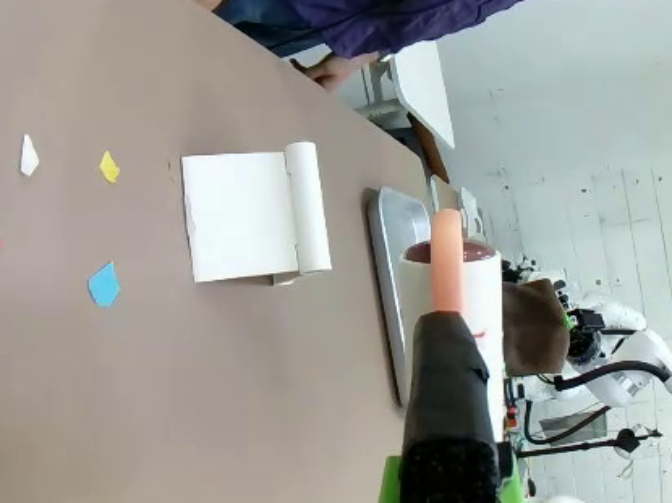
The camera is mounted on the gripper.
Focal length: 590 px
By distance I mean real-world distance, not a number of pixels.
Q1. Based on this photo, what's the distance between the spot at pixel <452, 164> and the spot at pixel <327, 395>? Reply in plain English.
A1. My estimate is 3.97 m.

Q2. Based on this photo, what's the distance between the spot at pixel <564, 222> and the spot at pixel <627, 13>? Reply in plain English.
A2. My estimate is 1.57 m.

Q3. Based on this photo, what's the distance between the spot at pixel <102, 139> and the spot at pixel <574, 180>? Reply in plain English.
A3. My estimate is 4.13 m.

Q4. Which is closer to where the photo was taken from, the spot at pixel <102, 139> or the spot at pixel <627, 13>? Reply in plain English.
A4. The spot at pixel <102, 139> is closest.

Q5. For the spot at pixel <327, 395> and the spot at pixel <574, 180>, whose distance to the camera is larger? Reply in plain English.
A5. It's the spot at pixel <574, 180>.

